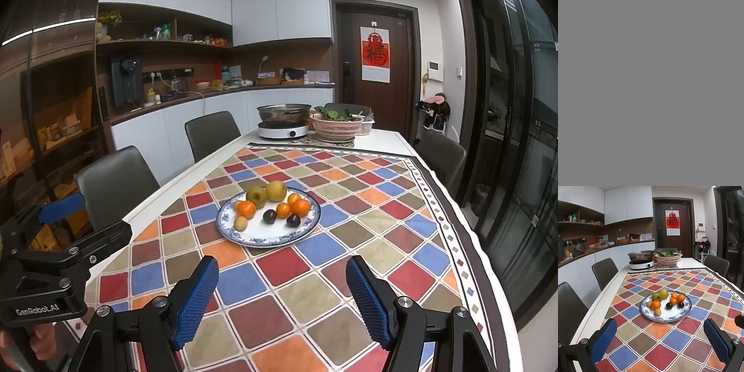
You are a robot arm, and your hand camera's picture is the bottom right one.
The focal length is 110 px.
Less than 480 millimeters from the camera: is that where the blue-rimmed white plate seen at x=670, y=316 is?
Yep.
Say the depth of point x=639, y=282.
712 millimeters.
So which is further, the white cooker seen at x=642, y=262 or point x=593, y=285?
Point x=593, y=285.
Distance of point x=689, y=329 from the lens?
302 millimeters.
Would you say point x=646, y=361 or point x=643, y=276 is farther from the camera?
Point x=643, y=276.
For this image, determine the depth of point x=667, y=260.
922 millimeters.
